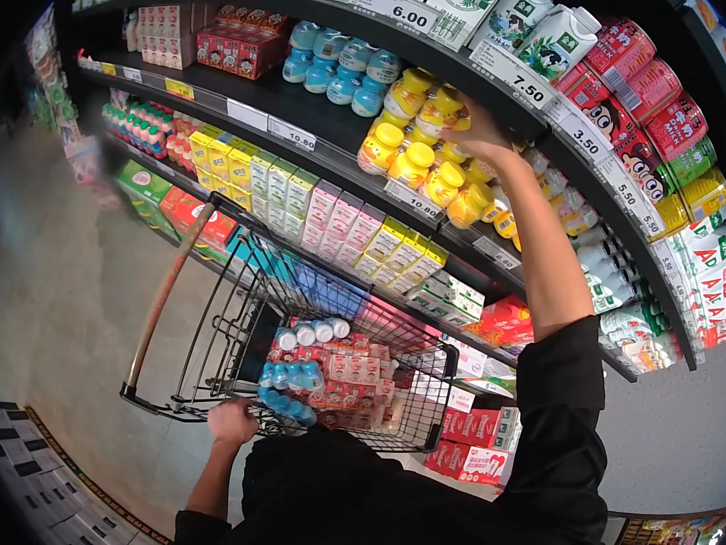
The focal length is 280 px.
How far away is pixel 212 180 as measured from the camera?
2.021 feet

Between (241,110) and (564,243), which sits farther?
(241,110)

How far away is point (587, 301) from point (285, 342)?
0.70 metres

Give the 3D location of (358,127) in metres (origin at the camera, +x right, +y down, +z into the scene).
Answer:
(-0.012, -0.275, 0.478)

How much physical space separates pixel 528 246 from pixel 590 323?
0.356ft

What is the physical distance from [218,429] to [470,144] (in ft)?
2.07

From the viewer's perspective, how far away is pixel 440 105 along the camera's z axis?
1.118 ft

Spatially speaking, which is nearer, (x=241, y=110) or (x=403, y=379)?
(x=241, y=110)

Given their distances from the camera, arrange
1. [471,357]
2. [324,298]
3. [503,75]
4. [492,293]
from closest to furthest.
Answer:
[503,75]
[492,293]
[324,298]
[471,357]

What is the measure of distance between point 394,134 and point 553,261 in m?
0.28

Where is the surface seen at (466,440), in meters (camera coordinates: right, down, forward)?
(0.456, 0.758, 1.028)

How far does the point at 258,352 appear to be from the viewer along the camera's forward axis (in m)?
0.74

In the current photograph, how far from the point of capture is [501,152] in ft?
0.91

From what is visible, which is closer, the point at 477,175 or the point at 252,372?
the point at 477,175

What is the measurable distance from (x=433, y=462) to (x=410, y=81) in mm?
1462

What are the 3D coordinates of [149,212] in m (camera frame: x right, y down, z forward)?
(-0.940, -0.263, 0.935)

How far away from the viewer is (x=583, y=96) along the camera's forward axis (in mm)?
168

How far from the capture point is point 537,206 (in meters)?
0.25

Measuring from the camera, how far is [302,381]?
0.71 metres

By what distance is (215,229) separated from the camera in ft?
2.81

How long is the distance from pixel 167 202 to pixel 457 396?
57.12 inches

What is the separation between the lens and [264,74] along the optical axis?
17.29 inches

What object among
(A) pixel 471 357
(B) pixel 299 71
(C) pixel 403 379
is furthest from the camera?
(C) pixel 403 379
